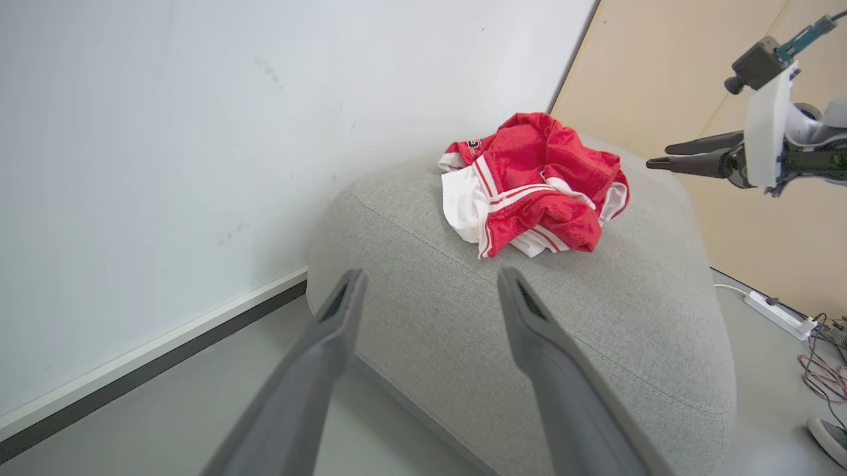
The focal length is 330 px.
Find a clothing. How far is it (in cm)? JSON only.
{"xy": [536, 189], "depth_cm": 35.2}
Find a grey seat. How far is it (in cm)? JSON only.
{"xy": [627, 295], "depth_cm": 35.8}
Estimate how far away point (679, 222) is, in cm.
55.5
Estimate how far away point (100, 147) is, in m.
0.295
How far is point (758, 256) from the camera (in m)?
1.182
